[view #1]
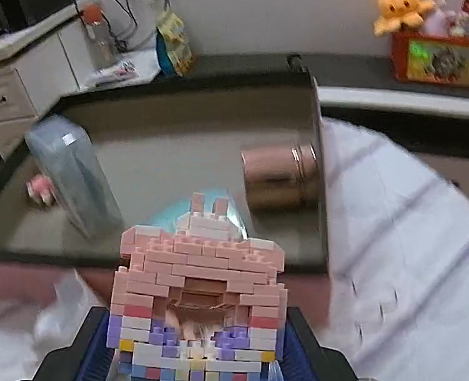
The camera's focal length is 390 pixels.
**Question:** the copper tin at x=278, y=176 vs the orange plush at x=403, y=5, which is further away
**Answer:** the orange plush

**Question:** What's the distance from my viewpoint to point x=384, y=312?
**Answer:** ~214 mm

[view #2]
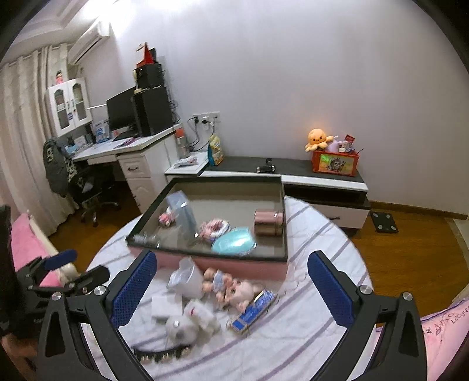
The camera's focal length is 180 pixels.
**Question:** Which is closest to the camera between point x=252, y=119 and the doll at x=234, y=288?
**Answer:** the doll at x=234, y=288

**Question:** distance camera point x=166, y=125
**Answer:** ~1336 mm

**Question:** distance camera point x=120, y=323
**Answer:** ~57 mm

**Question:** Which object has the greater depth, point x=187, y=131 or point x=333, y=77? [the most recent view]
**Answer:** point x=187, y=131

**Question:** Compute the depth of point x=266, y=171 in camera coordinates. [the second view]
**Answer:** ~1197 mm

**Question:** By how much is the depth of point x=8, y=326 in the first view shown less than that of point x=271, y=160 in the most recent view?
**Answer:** 1113 mm

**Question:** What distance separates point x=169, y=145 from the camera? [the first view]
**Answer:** ~382 mm

